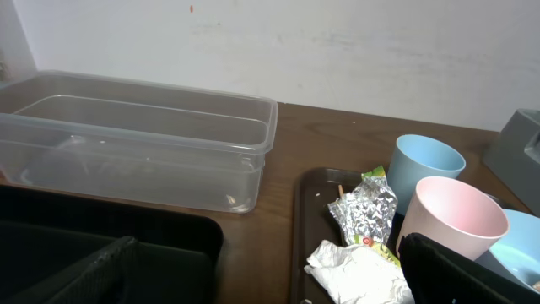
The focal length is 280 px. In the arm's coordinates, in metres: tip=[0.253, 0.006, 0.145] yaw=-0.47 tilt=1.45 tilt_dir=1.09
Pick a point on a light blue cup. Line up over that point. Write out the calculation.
Light blue cup: pixel (420, 151)
Spot straight below the gripper: below the image
Gap right in the image ≈ 0.201 m
Gap up in the image ≈ 0.232 m
Image right, in the arm's axes = (cos(yaw), sin(yaw)) = (cos(-0.47), sin(-0.47)) = (0.892, -0.453)
Image up, in the arm's axes = (-sin(yaw), cos(yaw)) = (0.453, 0.892)
Move = gap right × image right + gap up × image up = 0.201 × (0.892, -0.453) + 0.232 × (0.453, 0.892) = (0.284, 0.116) m
Target = tip + move = (0.253, 0.006) + (0.284, 0.116) = (0.537, 0.122) m
Length of the move = √(0.284² + 0.116²) = 0.307 m
Lined up to begin with (within 0.02 m)? 0.307 ≥ 0.02, so no
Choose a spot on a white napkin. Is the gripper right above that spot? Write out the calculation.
White napkin: pixel (360, 279)
Spot straight below the gripper: below the image
Gap right in the image ≈ 0.091 m
Gap up in the image ≈ 0.073 m
Image right, in the arm's axes = (cos(yaw), sin(yaw)) = (cos(-0.47), sin(-0.47)) = (0.892, -0.453)
Image up, in the arm's axes = (-sin(yaw), cos(yaw)) = (0.453, 0.892)
Move = gap right × image right + gap up × image up = 0.091 × (0.892, -0.453) + 0.073 × (0.453, 0.892) = (0.114, 0.024) m
Target = tip + move = (0.253, 0.006) + (0.114, 0.024) = (0.367, 0.030) m
Length of the move = √(0.114² + 0.024²) = 0.116 m
Lined up (within 0.02 m)? 0.116 ≥ 0.02, so no
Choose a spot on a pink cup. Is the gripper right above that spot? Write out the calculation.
Pink cup: pixel (454, 214)
Spot straight below the gripper: below the image
Gap right in the image ≈ 0.195 m
Gap up in the image ≈ 0.133 m
Image right, in the arm's axes = (cos(yaw), sin(yaw)) = (cos(-0.47), sin(-0.47)) = (0.892, -0.453)
Image up, in the arm's axes = (-sin(yaw), cos(yaw)) = (0.453, 0.892)
Move = gap right × image right + gap up × image up = 0.195 × (0.892, -0.453) + 0.133 × (0.453, 0.892) = (0.234, 0.030) m
Target = tip + move = (0.253, 0.006) + (0.234, 0.030) = (0.487, 0.036) m
Length of the move = √(0.234² + 0.030²) = 0.236 m
Lined up (within 0.02 m)? 0.236 ≥ 0.02, so no
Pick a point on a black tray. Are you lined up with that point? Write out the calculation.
Black tray: pixel (56, 226)
Spot straight below the gripper: below the image
Gap right in the image ≈ -0.198 m
Gap up in the image ≈ 0.126 m
Image right, in the arm's axes = (cos(yaw), sin(yaw)) = (cos(-0.47), sin(-0.47)) = (0.892, -0.453)
Image up, in the arm's axes = (-sin(yaw), cos(yaw)) = (0.453, 0.892)
Move = gap right × image right + gap up × image up = -0.198 × (0.892, -0.453) + 0.126 × (0.453, 0.892) = (-0.120, 0.202) m
Target = tip + move = (0.253, 0.006) + (-0.120, 0.202) = (0.133, 0.208) m
Length of the move = √((-0.120)² + 0.202²) = 0.235 m
Lined up (within 0.02 m)? 0.235 ≥ 0.02, so no
